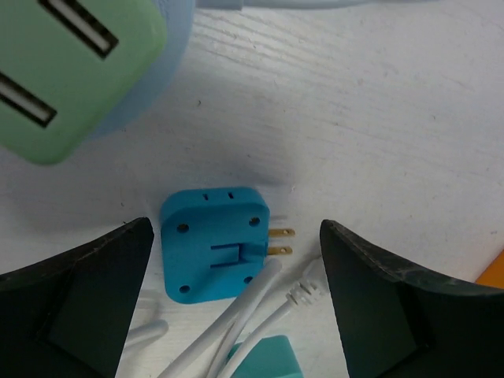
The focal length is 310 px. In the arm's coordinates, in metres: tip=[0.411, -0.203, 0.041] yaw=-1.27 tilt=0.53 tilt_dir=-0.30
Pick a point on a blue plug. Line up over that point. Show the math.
Blue plug: pixel (214, 228)
Where the gripper would land: (231, 220)
Gap right in the picture ≈ -0.008 m
Gap up in the picture ≈ -0.004 m
Picture right, in the arm's axes = (cos(yaw), sin(yaw)) = (cos(-1.27), sin(-1.27)) = (0.296, -0.955)
Picture up, in the arm's axes = (-sin(yaw), cos(yaw)) = (0.955, 0.296)
Move = gap right * picture right + gap up * picture up = -0.008 * (0.296, -0.955) + (-0.004) * (0.955, 0.296) = (-0.006, 0.006) m
Target = tip + move = (0.411, -0.203) + (-0.006, 0.006) = (0.405, -0.197) m
Distance to move = sqrt((-0.006)^2 + 0.006^2) = 0.008 m
Lined up already (within 0.02 m)? 0.008 < 0.02, so yes
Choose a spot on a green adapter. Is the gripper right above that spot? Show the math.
Green adapter: pixel (74, 55)
Where the gripper would land: (231, 220)
Gap right in the picture ≈ -0.044 m
Gap up in the picture ≈ 0.078 m
Picture right, in the arm's axes = (cos(yaw), sin(yaw)) = (cos(-1.27), sin(-1.27)) = (0.296, -0.955)
Picture up, in the arm's axes = (-sin(yaw), cos(yaw)) = (0.955, 0.296)
Move = gap right * picture right + gap up * picture up = -0.044 * (0.296, -0.955) + 0.078 * (0.955, 0.296) = (0.061, 0.065) m
Target = tip + move = (0.411, -0.203) + (0.061, 0.065) = (0.472, -0.138) m
Distance to move = sqrt(0.061^2 + 0.065^2) = 0.089 m
Lined up (within 0.02 m)? 0.089 >= 0.02, so no
